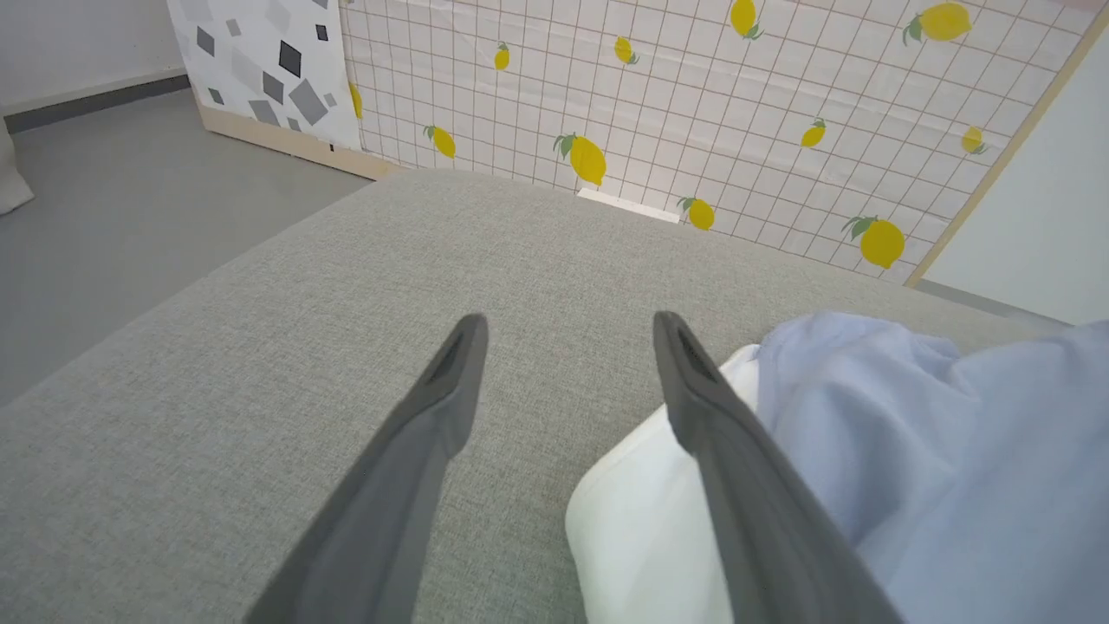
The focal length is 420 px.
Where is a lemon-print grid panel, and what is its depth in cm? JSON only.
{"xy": [737, 103], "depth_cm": 74.7}
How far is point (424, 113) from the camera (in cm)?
95.7
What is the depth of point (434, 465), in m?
0.07
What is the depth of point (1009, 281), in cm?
92.2
